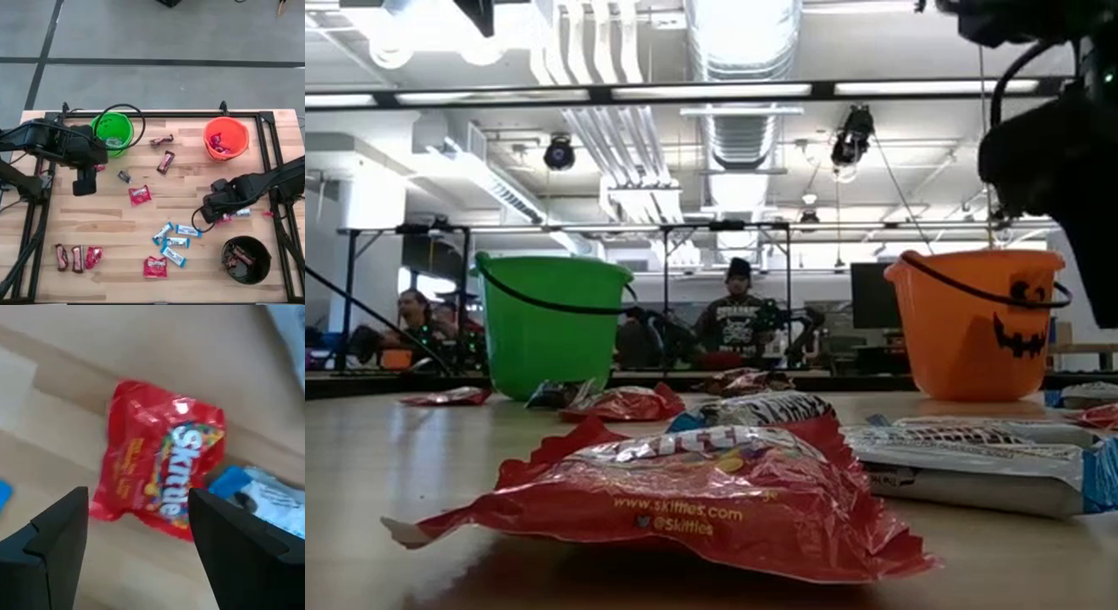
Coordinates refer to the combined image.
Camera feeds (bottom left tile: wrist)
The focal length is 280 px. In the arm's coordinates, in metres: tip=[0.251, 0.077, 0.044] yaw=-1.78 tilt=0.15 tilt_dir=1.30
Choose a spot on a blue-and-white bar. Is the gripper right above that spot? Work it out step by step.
Blue-and-white bar: pixel (290, 512)
Going straight down, the gripper lands at: (150, 469)
Error right in the image ~ 0.074 m
Error up in the image ~ -0.022 m
Image right, in the arm's axes = (cos(yaw), sin(yaw)) = (cos(-1.78), sin(-1.78)) = (-0.208, -0.978)
Image up, in the arm's axes = (-sin(yaw), cos(yaw)) = (0.978, -0.208)
Move = error right * image right + error up * image up = 0.074 * (-0.208, -0.978) + (-0.022) * (0.978, -0.208) = (-0.037, -0.068) m
New position = tip + move = (0.251, 0.077) + (-0.037, -0.068) = (0.214, 0.009) m
Length of the move = sqrt((-0.037)**2 + (-0.068)**2) = 0.077 m
Lined up (within 0.02 m)? 0.077 >= 0.02, so no
